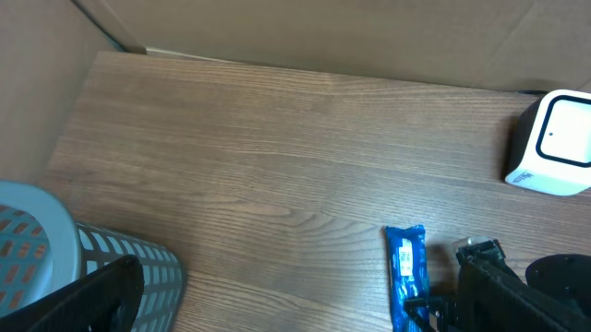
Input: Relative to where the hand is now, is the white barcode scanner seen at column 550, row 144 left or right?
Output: Right, no doubt.
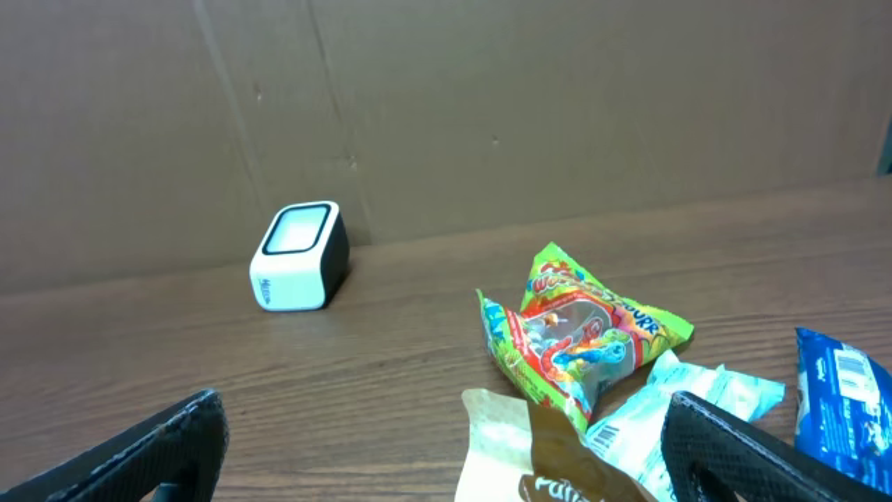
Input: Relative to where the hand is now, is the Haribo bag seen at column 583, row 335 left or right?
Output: Right, no doubt.
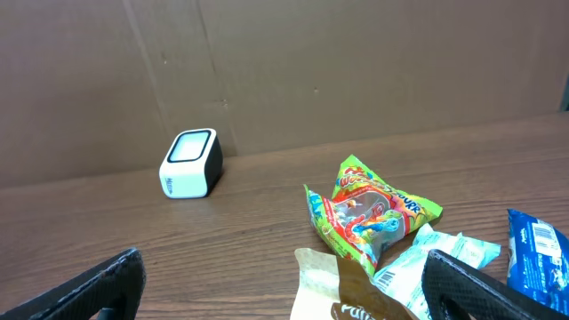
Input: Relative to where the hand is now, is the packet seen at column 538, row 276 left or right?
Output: Right, no doubt.
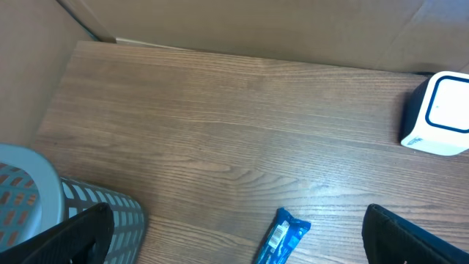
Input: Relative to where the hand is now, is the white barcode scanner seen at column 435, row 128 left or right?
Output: Right, no doubt.
